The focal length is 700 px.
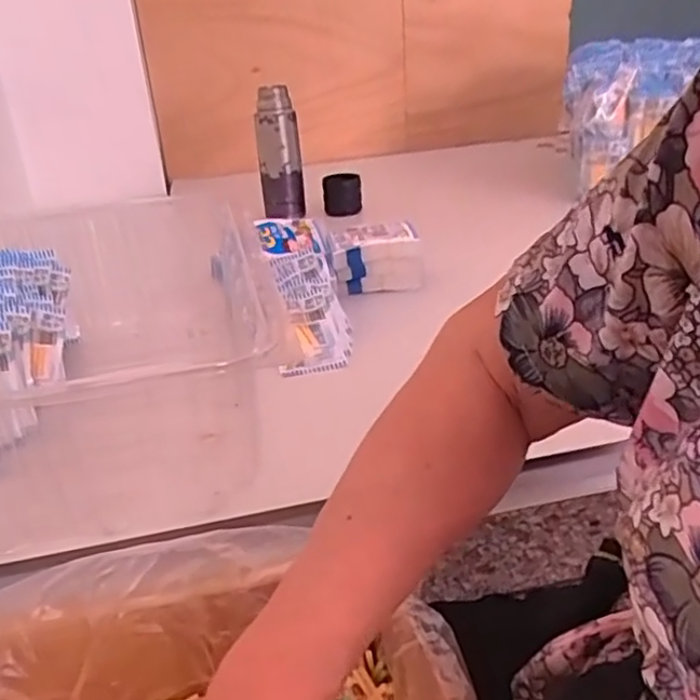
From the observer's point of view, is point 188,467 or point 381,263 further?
point 381,263

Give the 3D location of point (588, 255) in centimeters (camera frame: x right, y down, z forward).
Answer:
(10.1, -4.0, 29.9)

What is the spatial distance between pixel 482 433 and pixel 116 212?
1.125 m

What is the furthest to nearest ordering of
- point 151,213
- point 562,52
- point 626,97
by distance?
point 562,52 > point 151,213 > point 626,97

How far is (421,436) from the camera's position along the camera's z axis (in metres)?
0.346

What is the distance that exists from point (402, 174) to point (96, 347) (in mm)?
915

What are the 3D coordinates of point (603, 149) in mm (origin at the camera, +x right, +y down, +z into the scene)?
(370, -293, 1033)

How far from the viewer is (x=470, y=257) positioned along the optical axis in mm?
1407

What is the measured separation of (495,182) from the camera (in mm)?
1475

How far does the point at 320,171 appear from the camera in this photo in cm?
155.0

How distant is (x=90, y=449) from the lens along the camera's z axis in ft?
1.786

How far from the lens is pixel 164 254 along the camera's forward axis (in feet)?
4.367

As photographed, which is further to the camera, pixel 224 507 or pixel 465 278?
pixel 465 278

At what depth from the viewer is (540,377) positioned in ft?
1.065

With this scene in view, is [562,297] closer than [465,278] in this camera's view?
Yes

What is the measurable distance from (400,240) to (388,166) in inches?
29.91

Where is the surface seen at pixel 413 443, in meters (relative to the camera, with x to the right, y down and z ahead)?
(0.031, 0.046, 0.346)

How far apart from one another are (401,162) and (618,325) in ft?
4.290

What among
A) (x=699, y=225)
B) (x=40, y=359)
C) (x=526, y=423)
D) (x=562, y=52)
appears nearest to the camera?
(x=699, y=225)

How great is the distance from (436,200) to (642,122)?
19.95 inches

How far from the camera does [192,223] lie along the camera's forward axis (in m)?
1.348

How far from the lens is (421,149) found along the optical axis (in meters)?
1.599

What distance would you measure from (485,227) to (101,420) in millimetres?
1032
